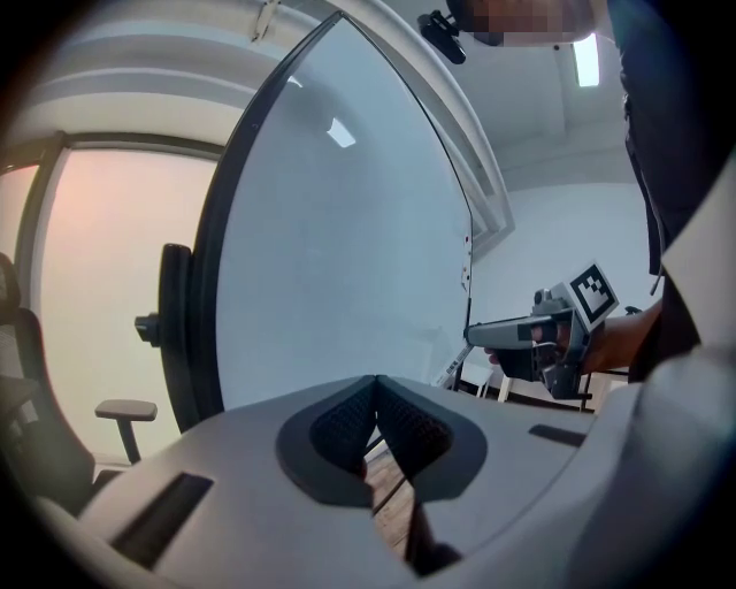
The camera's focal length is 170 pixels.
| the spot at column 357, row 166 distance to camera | 7.9 inches. |
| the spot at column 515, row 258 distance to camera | 63.7 inches. |
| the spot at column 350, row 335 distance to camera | 8.5 inches. |
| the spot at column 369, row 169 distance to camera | 8.7 inches. |
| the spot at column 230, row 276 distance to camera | 4.3 inches. |
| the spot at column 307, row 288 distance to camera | 6.5 inches. |
